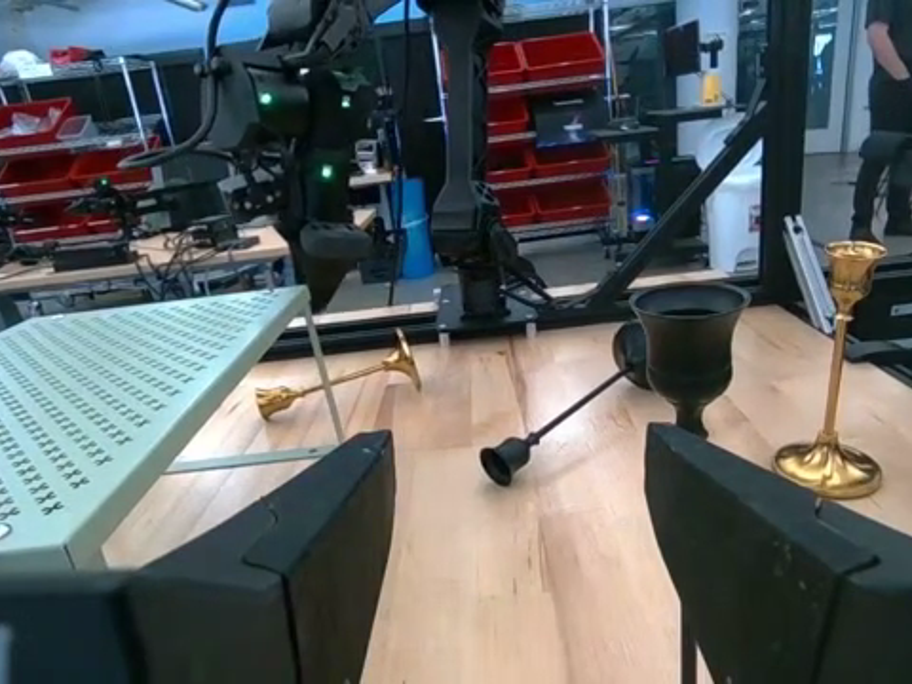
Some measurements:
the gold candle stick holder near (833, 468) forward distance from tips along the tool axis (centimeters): 26.5
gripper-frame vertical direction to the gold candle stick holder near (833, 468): down
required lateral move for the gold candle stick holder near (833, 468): right
